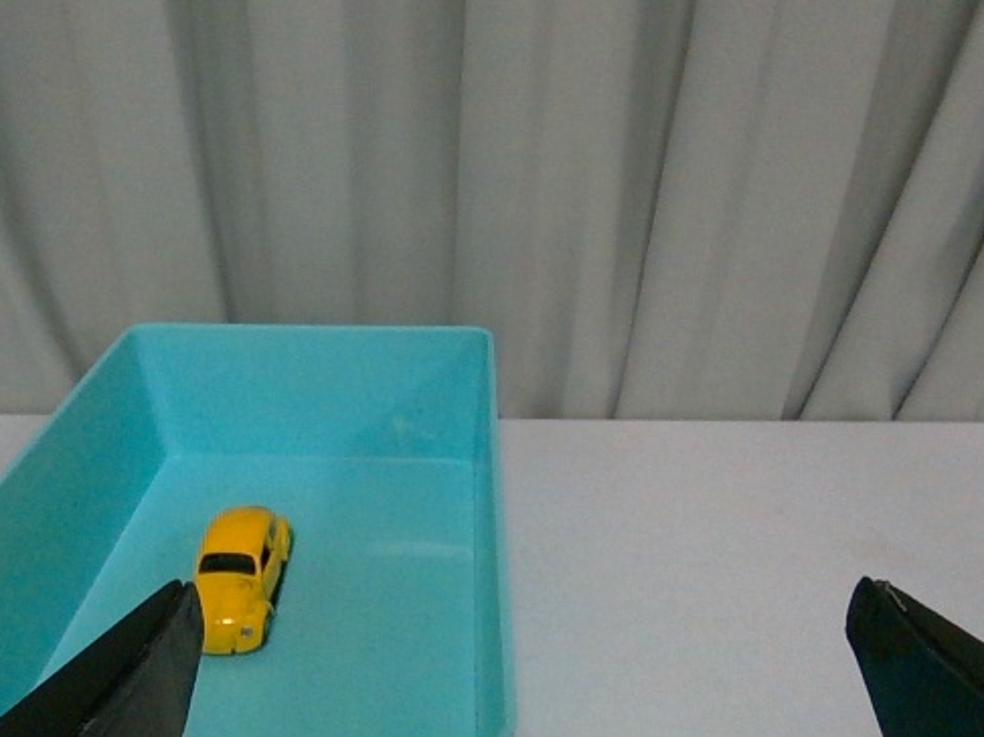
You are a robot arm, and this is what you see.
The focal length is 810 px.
breadth of the yellow beetle toy = 4 centimeters.
real length of the yellow beetle toy = 8 centimeters.
the yellow beetle toy depth = 40 centimeters.
